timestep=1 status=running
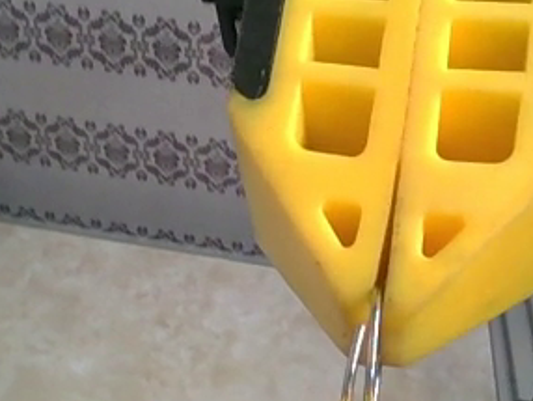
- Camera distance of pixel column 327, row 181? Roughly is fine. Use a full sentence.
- Pixel column 327, row 181 appears at a camera distance of 10 centimetres.
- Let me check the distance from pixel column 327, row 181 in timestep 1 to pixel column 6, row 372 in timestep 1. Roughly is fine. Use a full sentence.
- As the crow flies, pixel column 327, row 181 in timestep 1 to pixel column 6, row 372 in timestep 1 is 63 centimetres.
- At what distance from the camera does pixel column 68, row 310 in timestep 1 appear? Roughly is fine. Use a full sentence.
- Relative to the camera, pixel column 68, row 310 in timestep 1 sits at a depth of 73 centimetres.
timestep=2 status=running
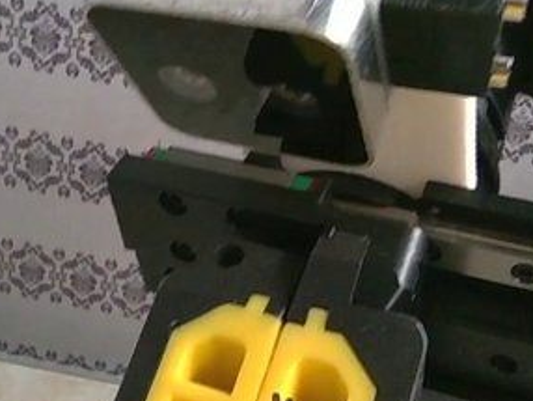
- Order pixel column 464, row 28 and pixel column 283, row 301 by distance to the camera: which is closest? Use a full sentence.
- Between pixel column 464, row 28 and pixel column 283, row 301, the one closer to the camera is pixel column 464, row 28.
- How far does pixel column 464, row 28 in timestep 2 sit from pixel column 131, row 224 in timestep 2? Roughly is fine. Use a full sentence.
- Pixel column 131, row 224 in timestep 2 and pixel column 464, row 28 in timestep 2 sit about 9 centimetres from each other.
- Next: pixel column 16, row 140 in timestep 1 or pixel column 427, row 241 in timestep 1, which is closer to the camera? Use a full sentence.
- Of pixel column 427, row 241 in timestep 1 and pixel column 16, row 140 in timestep 1, the one nearer the lens is pixel column 427, row 241 in timestep 1.
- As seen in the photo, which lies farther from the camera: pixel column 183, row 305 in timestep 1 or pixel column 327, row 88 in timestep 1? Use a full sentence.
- When pixel column 183, row 305 in timestep 1 and pixel column 327, row 88 in timestep 1 are compared by camera distance, the farther is pixel column 183, row 305 in timestep 1.
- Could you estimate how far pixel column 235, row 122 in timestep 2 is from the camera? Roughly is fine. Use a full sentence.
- The camera is separated from pixel column 235, row 122 in timestep 2 by 13 centimetres.
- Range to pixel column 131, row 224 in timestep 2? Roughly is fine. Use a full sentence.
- The distance from the camera to pixel column 131, row 224 in timestep 2 is 17 centimetres.
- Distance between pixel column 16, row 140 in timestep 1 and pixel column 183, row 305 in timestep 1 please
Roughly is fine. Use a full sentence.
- Pixel column 16, row 140 in timestep 1 and pixel column 183, row 305 in timestep 1 are 30 centimetres apart.
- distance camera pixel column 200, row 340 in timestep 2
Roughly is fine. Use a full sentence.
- The z-distance from the camera to pixel column 200, row 340 in timestep 2 is 14 centimetres.
